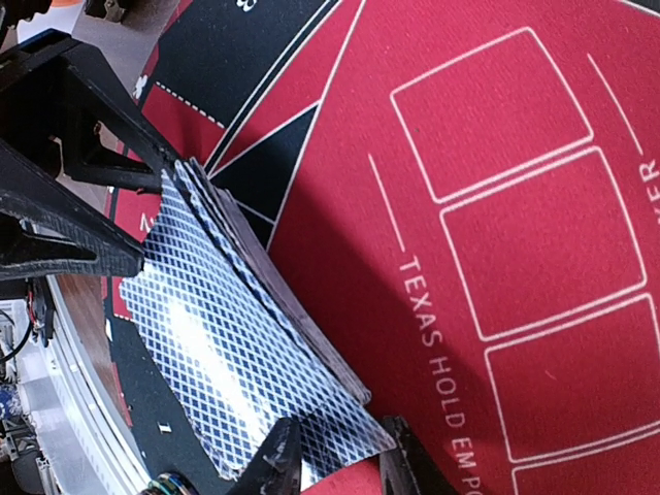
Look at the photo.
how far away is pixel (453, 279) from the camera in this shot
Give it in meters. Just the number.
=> 0.085
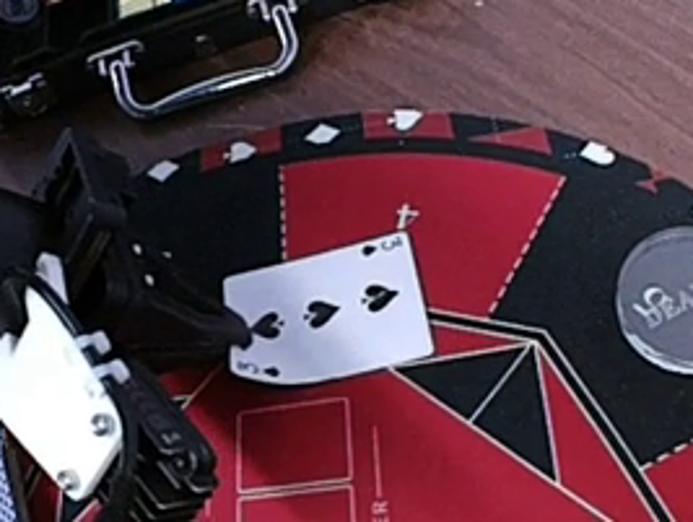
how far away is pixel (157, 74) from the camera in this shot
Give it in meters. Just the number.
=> 0.487
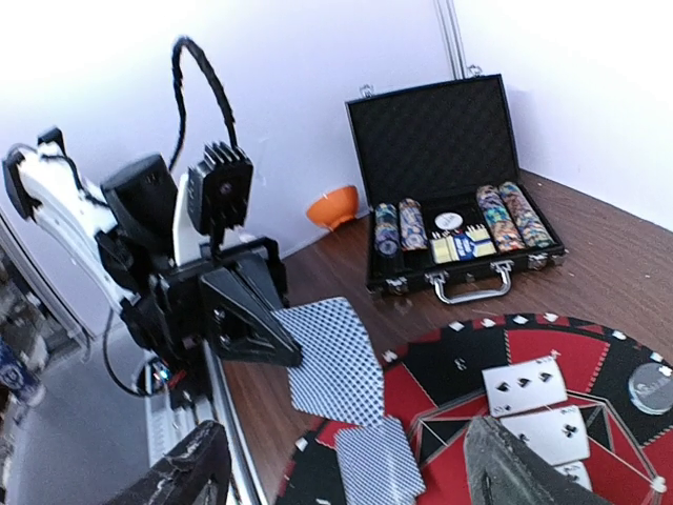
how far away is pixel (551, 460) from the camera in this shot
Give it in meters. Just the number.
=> 0.259
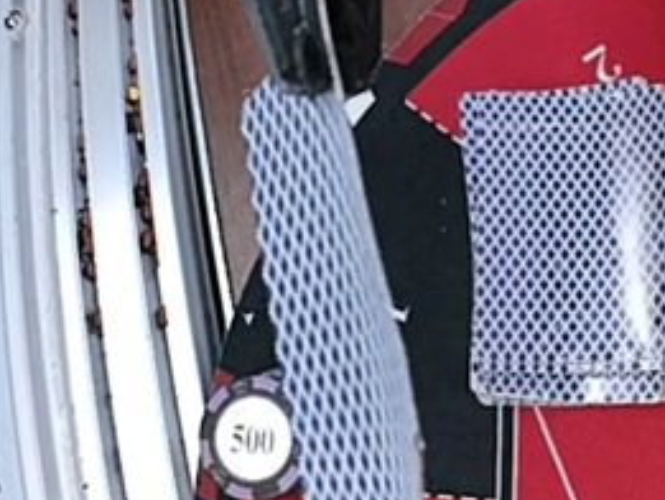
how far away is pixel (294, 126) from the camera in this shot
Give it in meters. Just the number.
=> 0.102
